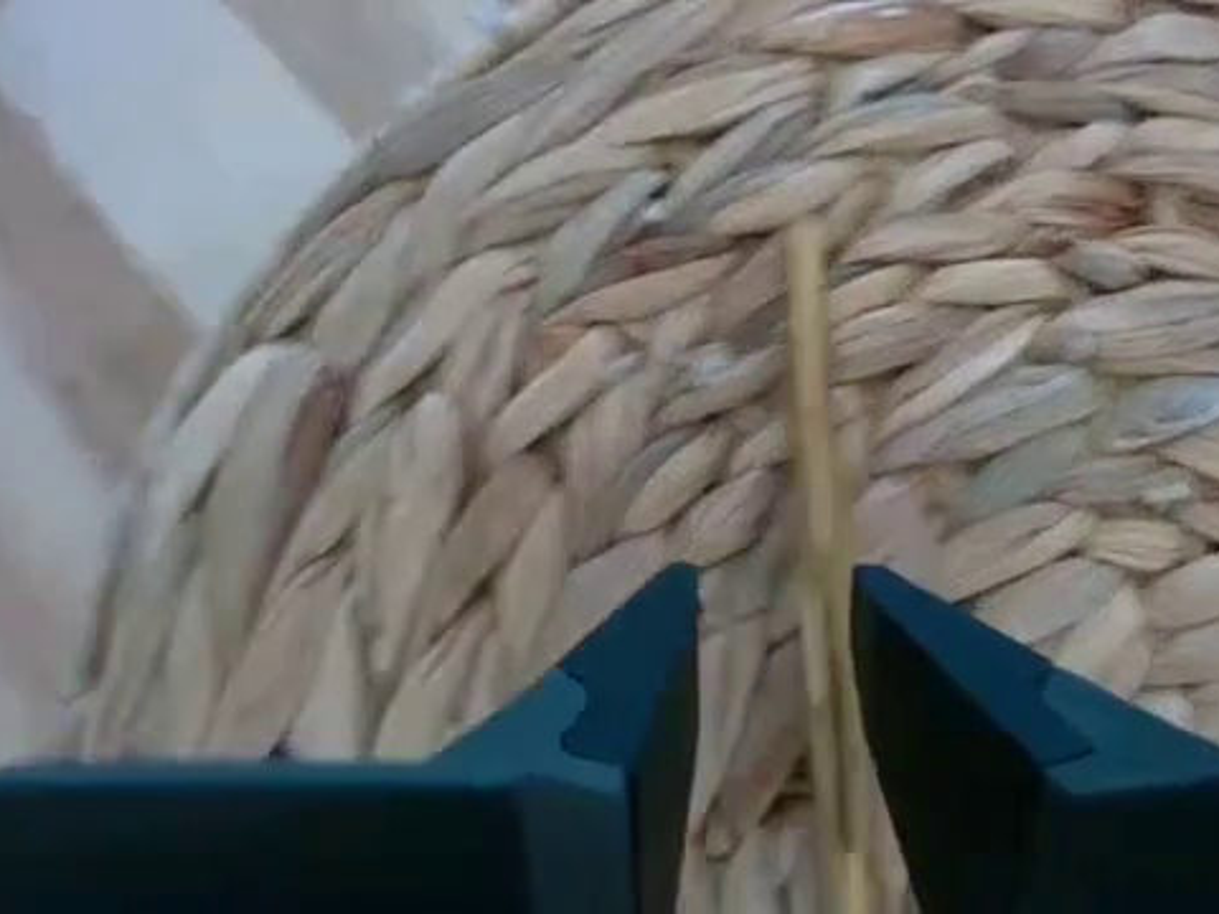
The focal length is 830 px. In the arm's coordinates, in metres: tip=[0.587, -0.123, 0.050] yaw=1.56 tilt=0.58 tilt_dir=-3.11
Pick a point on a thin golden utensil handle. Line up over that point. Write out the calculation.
Thin golden utensil handle: pixel (839, 757)
Spot straight below the gripper: (779, 617)
Gap right in the image ≈ 0.009 m
Gap up in the image ≈ -0.023 m
Image right, in the arm's axes = (cos(yaw), sin(yaw)) = (cos(1.56), sin(1.56)) = (0.011, 1.000)
Image up, in the arm's axes = (-sin(yaw), cos(yaw)) = (-1.000, 0.011)
Move = gap right × image right + gap up × image up = 0.009 × (0.011, 1.000) + (-0.023) × (-1.000, 0.011) = (0.023, 0.009) m
New position = tip + move = (0.587, -0.123) + (0.023, 0.009) = (0.610, -0.114) m
Length of the move = √(0.023² + 0.009²) = 0.025 m
Lined up to begin with (within 0.02 m)? 0.025 ≥ 0.02, so no
